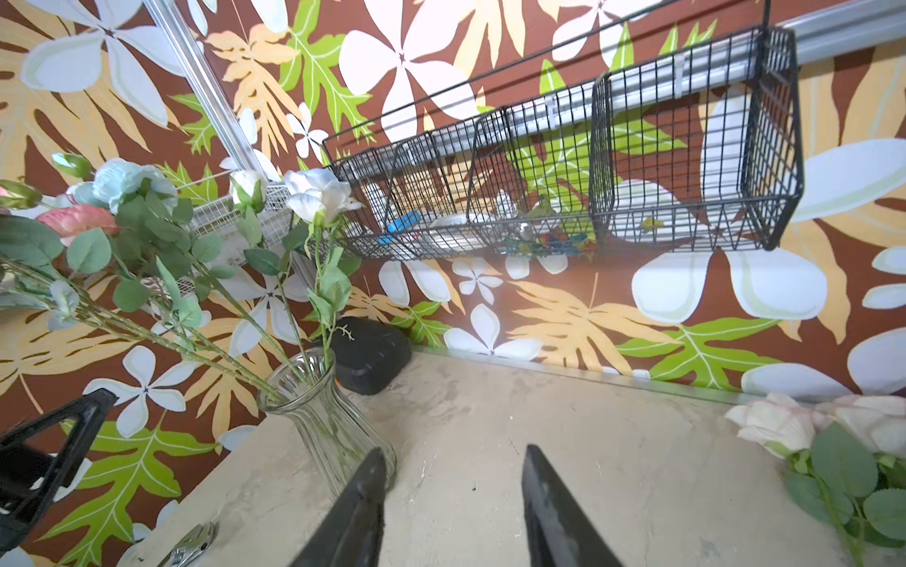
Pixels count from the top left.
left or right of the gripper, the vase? Left.
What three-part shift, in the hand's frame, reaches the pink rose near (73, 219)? Left 35.8 cm; up 0.4 cm; forward 22.7 cm.
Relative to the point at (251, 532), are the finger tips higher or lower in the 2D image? Higher.
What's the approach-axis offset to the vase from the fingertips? 22.2 cm.
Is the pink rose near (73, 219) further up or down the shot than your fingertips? Up.
